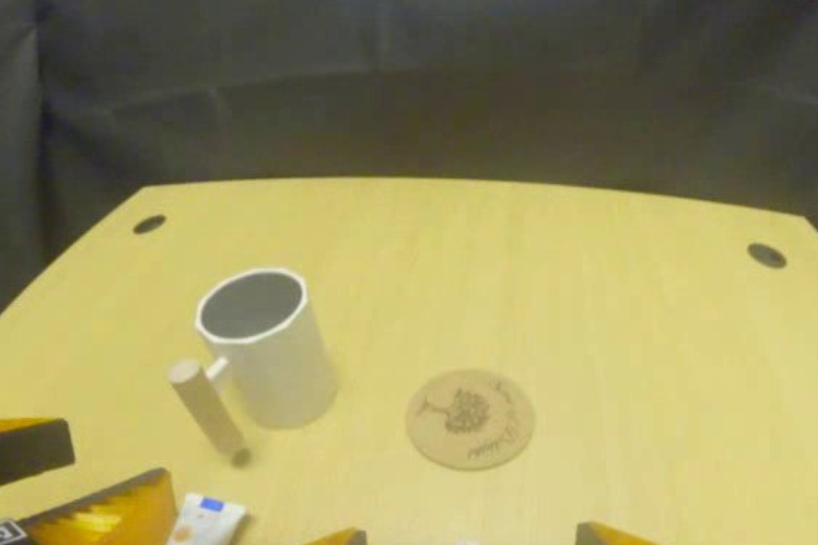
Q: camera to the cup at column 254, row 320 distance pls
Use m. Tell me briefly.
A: Estimated at 0.299 meters.
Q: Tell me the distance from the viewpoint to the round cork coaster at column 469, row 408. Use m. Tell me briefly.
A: Somewhere near 0.319 meters.
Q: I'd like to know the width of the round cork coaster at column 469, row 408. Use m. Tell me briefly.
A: It measures about 0.087 meters.
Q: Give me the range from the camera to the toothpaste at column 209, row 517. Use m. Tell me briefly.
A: Its depth is about 0.219 meters.
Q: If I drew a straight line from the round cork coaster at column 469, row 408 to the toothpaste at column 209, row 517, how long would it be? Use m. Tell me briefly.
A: The distance is about 0.190 meters.
